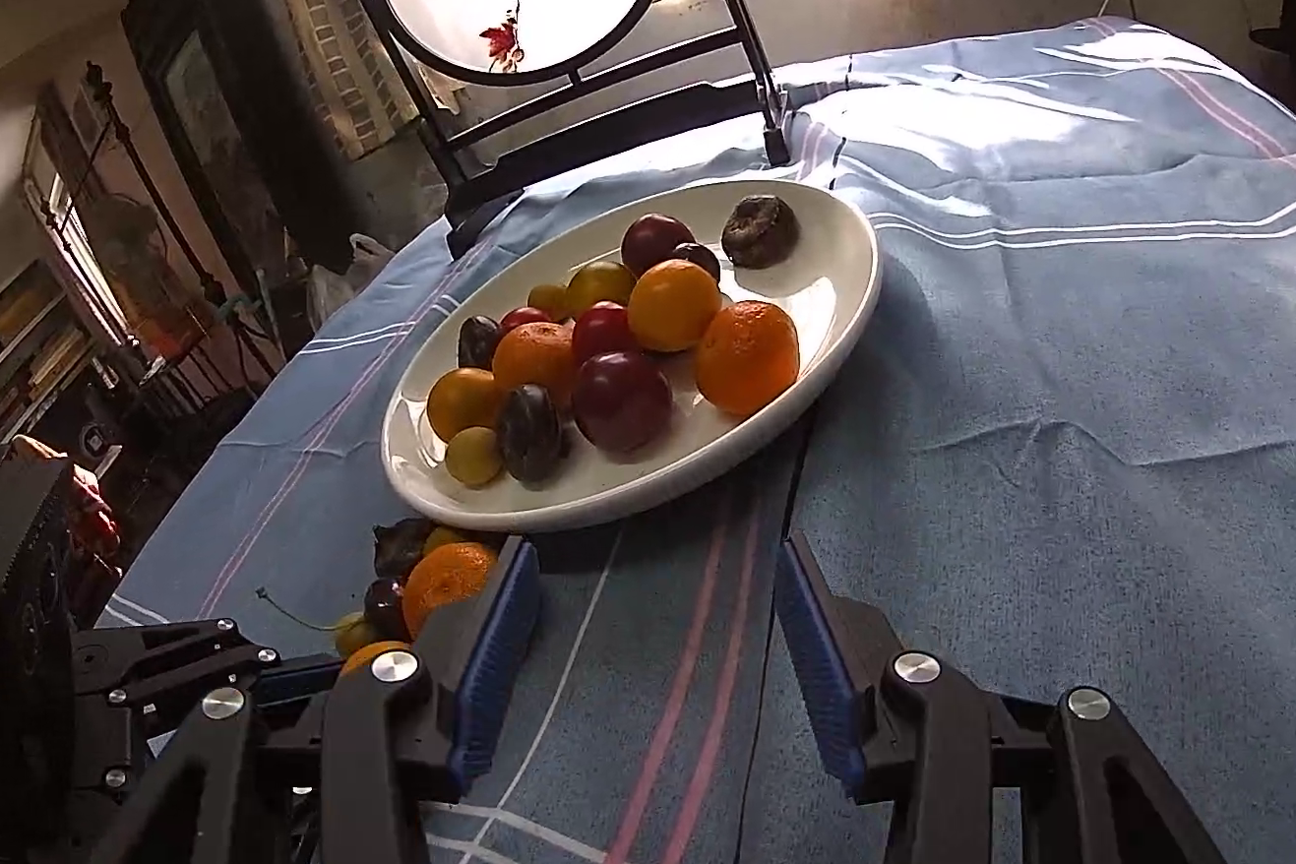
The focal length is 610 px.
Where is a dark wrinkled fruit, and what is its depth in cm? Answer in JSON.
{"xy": [762, 227], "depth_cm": 30.1}
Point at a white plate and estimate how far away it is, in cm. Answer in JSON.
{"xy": [828, 285], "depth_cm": 27.0}
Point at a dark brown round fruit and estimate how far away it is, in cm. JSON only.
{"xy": [652, 236], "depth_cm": 31.8}
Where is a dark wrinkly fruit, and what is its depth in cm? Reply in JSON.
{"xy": [477, 335], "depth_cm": 30.6}
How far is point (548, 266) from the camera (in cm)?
38.4
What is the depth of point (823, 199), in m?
0.292
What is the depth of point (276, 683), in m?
0.161
